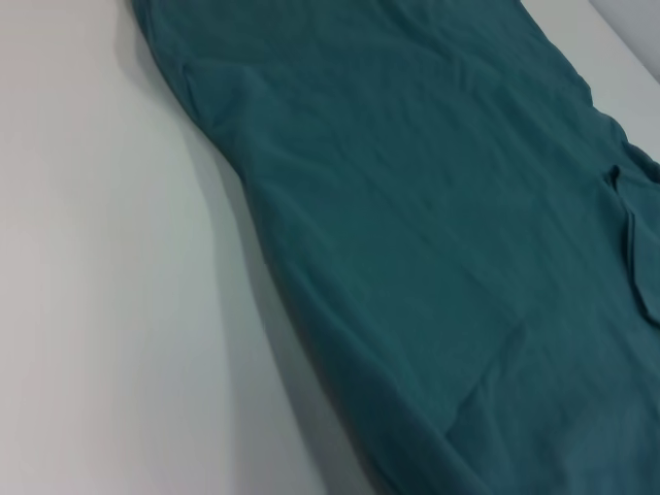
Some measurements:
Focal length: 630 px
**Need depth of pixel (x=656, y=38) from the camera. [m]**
0.95

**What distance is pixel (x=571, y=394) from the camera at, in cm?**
32

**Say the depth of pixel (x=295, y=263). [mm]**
267

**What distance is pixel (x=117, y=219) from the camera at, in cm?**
23

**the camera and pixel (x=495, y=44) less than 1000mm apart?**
yes

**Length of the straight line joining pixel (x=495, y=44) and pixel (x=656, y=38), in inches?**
20

